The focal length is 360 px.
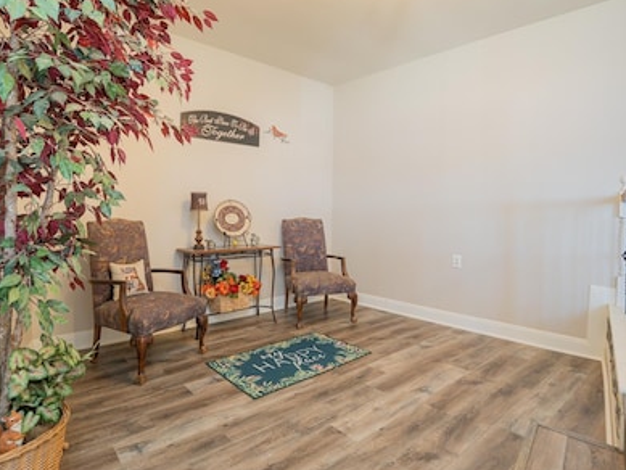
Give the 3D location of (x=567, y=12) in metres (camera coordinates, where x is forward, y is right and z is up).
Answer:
(2.78, 2.00, 1.79)

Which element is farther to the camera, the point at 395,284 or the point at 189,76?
the point at 395,284

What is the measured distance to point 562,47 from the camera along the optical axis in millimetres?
2848

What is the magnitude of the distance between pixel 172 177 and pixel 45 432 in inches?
91.9

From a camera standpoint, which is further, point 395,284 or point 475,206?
point 395,284

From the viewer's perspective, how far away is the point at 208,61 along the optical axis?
330 centimetres

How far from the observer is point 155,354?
8.95 feet

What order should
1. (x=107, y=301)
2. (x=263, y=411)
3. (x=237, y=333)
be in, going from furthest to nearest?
(x=237, y=333) → (x=107, y=301) → (x=263, y=411)

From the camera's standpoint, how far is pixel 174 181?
323 cm

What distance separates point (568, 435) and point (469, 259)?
7.10ft

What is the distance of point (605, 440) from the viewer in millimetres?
1908

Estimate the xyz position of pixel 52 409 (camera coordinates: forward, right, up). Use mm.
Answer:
(1329, -973, -635)

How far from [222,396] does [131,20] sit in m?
1.97

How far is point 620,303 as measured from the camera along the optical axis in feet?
8.58

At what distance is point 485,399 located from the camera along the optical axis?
7.32 feet

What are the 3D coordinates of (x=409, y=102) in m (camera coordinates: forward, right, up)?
(3.79, 1.03, 1.47)

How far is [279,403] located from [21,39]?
202cm

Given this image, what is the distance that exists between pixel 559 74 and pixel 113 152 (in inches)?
132

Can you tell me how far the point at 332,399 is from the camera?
2168 millimetres

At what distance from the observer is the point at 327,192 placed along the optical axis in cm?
458

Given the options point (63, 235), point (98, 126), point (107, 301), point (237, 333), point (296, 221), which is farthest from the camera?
point (296, 221)

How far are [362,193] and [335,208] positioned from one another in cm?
47

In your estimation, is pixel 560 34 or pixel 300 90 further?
pixel 300 90
